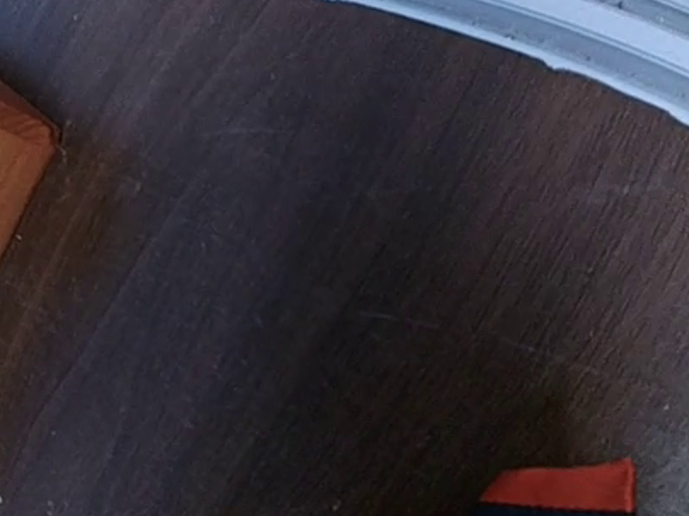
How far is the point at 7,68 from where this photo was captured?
19.3 cm

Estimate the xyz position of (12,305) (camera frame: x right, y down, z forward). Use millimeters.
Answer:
(-104, 14, 160)

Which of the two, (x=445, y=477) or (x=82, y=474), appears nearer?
(x=445, y=477)

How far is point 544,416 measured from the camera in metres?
0.10

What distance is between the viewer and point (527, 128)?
0.11m

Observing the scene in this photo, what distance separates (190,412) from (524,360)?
7.4cm

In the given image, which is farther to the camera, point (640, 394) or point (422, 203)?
point (422, 203)

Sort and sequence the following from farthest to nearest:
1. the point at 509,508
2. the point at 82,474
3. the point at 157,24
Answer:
the point at 157,24, the point at 82,474, the point at 509,508

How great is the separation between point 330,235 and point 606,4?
0.391ft

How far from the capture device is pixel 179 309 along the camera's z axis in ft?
0.43

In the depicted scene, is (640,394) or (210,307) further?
(210,307)

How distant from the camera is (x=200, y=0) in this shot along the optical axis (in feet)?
0.50

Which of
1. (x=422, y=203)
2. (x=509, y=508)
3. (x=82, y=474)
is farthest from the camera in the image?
(x=82, y=474)

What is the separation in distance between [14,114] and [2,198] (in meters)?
0.03

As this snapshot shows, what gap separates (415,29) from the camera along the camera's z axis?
0.12 meters

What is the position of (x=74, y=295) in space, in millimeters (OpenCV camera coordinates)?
(-75, 10, 149)

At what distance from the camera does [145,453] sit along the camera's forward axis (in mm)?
128

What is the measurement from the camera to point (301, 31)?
135 millimetres

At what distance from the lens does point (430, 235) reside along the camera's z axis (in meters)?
0.11

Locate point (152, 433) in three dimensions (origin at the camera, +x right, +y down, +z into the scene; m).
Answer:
(-0.046, 0.042, 0.128)

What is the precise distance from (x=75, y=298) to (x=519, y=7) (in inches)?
5.53

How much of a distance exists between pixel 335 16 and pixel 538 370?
92 millimetres

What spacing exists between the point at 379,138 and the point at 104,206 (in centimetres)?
8.0
